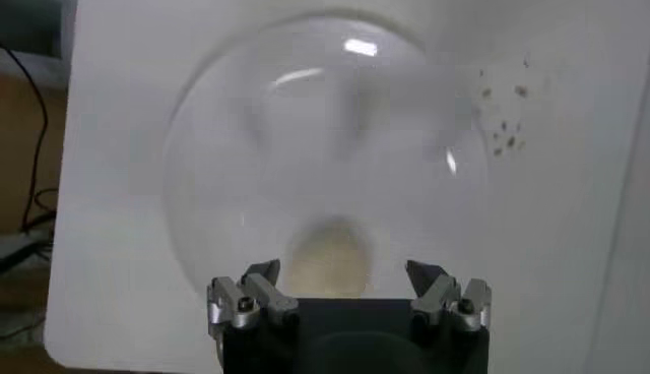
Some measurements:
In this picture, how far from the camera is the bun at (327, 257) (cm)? Depth: 34.3 centimetres.
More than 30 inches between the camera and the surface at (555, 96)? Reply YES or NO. NO
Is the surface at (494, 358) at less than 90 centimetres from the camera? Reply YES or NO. YES
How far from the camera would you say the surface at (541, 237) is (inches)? Depth: 15.0 inches.
